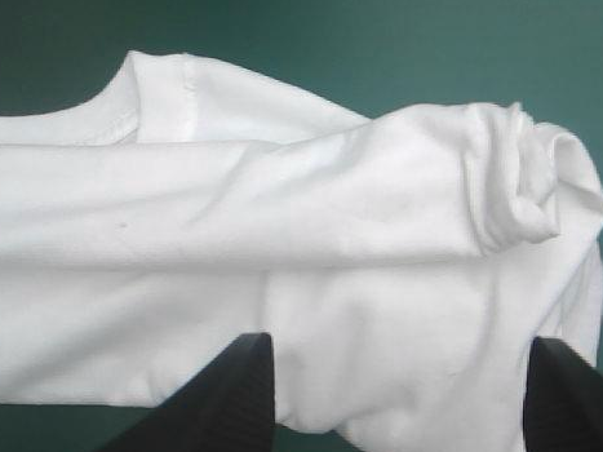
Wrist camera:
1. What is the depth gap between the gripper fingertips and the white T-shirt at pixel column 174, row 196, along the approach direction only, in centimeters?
~15.2 cm.
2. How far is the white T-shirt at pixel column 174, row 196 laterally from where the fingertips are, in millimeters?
94 mm left.
